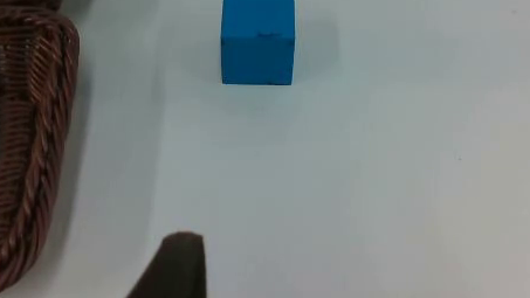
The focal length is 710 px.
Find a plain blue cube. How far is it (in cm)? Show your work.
Pixel: (256, 14)
Edges: (221, 36), (294, 36)
Size in the image = 294 − 221 = 73 px
True size ≈ 4.7 cm
Distance from the camera = focal length × true size / size in the image = 710 × 4.7 / 73 = 45.7 cm
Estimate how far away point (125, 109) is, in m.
0.486
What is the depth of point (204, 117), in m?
0.481
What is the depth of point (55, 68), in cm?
42.4
